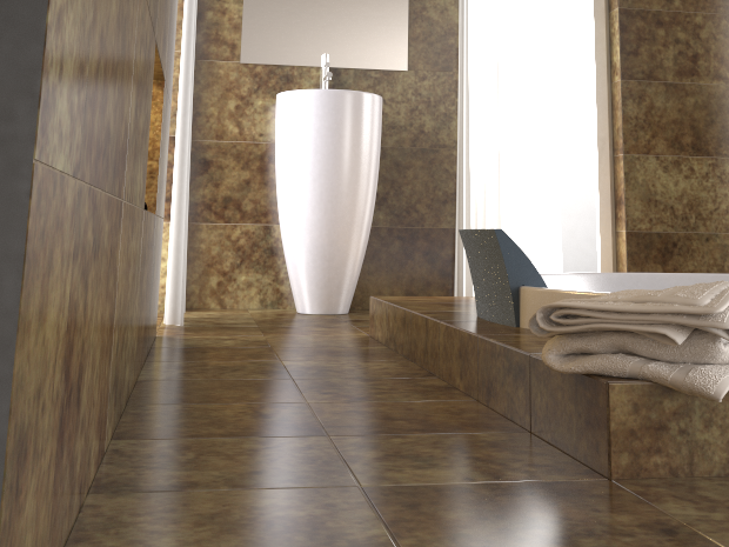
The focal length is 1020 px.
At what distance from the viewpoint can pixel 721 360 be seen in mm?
1454

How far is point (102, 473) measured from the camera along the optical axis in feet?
4.78

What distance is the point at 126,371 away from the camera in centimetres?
195

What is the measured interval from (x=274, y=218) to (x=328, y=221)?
0.46m

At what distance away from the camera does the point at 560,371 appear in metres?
1.53

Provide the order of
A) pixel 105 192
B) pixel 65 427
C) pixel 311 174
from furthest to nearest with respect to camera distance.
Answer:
1. pixel 311 174
2. pixel 105 192
3. pixel 65 427

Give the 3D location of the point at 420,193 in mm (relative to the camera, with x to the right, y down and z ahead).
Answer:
(253, -356, 4664)

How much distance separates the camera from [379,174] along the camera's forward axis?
15.2ft

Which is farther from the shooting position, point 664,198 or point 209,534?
point 664,198

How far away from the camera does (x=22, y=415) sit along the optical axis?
78cm

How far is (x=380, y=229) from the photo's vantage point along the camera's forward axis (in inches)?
183

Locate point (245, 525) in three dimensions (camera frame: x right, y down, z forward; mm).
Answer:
(-128, 263, 1216)

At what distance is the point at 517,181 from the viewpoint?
185 inches

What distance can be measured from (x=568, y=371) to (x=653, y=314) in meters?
0.15

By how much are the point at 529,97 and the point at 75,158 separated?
397 cm

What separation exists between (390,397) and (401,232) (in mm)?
2552

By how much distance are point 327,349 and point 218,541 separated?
6.03 ft

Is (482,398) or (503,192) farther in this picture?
(503,192)

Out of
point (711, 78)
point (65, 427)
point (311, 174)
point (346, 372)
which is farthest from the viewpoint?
point (711, 78)

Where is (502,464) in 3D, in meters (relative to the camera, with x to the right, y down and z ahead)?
(0.20, 0.26, 1.54)

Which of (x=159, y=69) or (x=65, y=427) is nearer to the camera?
(x=65, y=427)

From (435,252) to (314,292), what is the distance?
0.69 meters

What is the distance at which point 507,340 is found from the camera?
6.56 feet
